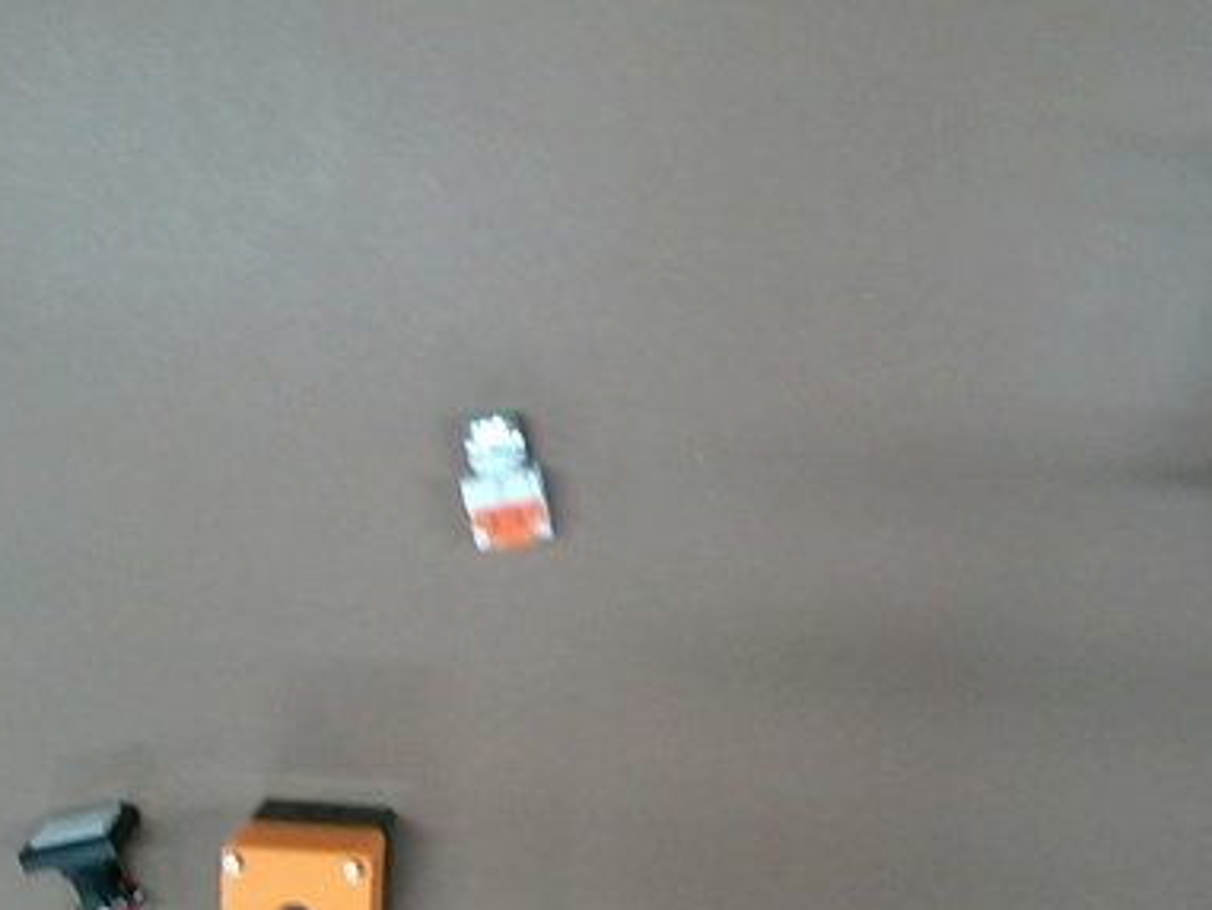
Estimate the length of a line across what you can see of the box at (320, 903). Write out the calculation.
Physical size ≈ 7.9 cm
Edges: (220, 894), (385, 909)
Size in the image = sqrt((385 - 220)^2 + (909 - 894)^2) = 166 px
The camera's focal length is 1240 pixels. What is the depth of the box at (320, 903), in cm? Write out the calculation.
Depth = focal length * physical size / size in the image = 1240 * 7.9 / 166 = 59.0 cm
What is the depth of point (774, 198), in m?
0.597
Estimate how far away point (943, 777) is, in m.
0.663
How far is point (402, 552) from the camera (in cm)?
62.4
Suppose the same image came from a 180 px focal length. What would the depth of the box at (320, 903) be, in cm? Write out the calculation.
Depth = focal length * physical size / size in the image = 180 * 7.9 / 166 = 8.6 cm
